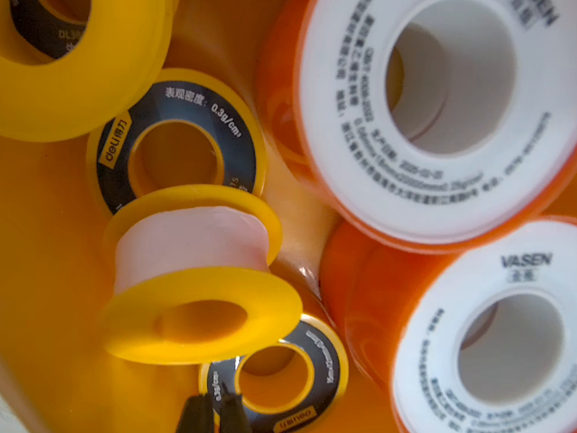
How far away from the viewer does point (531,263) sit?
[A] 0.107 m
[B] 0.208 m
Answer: [A] 0.107 m
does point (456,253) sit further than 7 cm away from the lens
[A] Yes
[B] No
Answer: [A] Yes
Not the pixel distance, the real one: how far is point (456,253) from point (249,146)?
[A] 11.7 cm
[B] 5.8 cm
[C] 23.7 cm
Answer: [B] 5.8 cm
